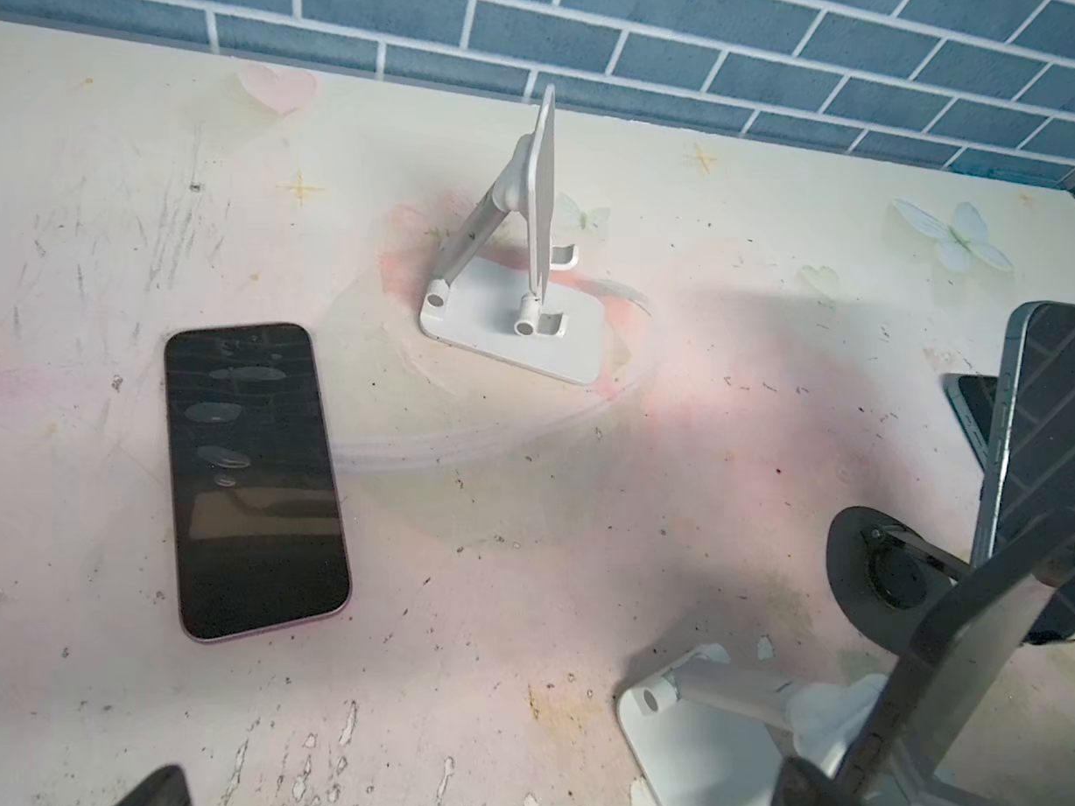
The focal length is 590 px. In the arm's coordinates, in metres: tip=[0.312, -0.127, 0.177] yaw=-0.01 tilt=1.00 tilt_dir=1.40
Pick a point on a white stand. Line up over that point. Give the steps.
White stand: pixel (695, 746)
Where the gripper would land: (367, 803)
Error right in the picture ≈ 0.147 m
Error up in the picture ≈ 0.019 m
Picture right, in the arm's axes = (cos(yaw), sin(yaw)) = (cos(-0.01), sin(-0.01)) = (1.000, -0.010)
Picture up, in the arm's axes = (-sin(yaw), cos(yaw)) = (0.010, 1.000)
Move = error right × picture right + error up × picture up = 0.147 × (1.000, -0.010) + 0.019 × (0.010, 1.000) = (0.147, 0.018) m
Goal = tip + move = (0.312, -0.127) + (0.147, 0.018) = (0.459, -0.109) m
Distance to move = √(0.147² + 0.018²) = 0.148 m
Lined up before moving (within 0.02 m)? 0.148 ≥ 0.02, so no
